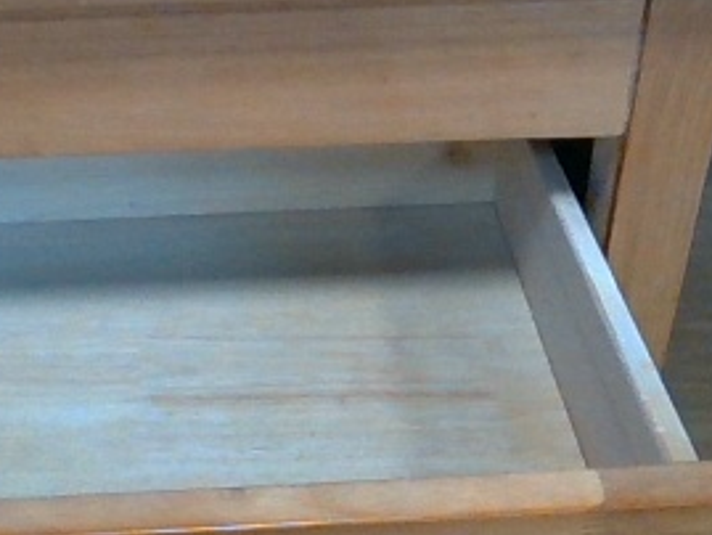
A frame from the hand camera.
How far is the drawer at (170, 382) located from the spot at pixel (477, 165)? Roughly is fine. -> 0.20m
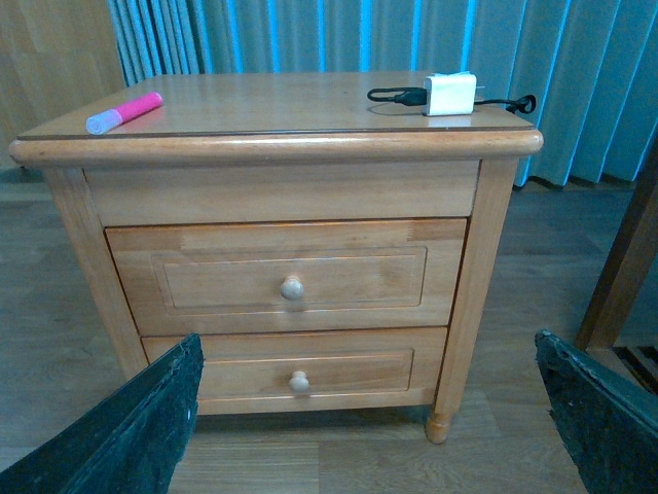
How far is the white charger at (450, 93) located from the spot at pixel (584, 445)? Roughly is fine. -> 0.39m
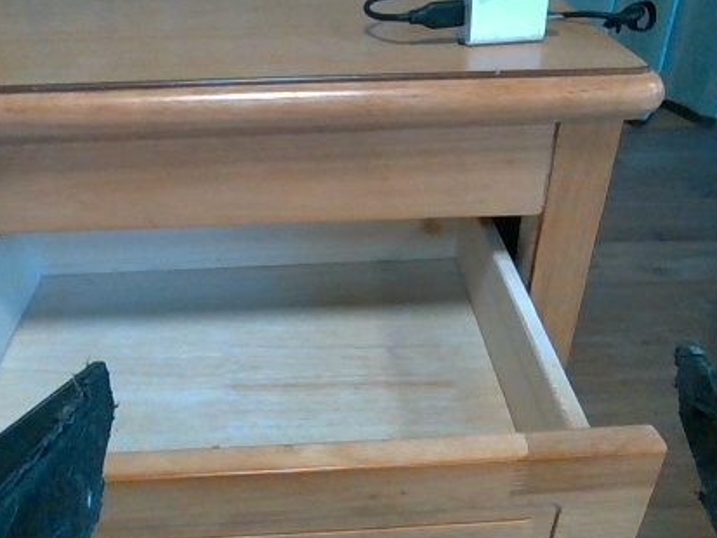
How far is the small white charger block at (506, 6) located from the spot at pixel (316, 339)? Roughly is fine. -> 0.25m
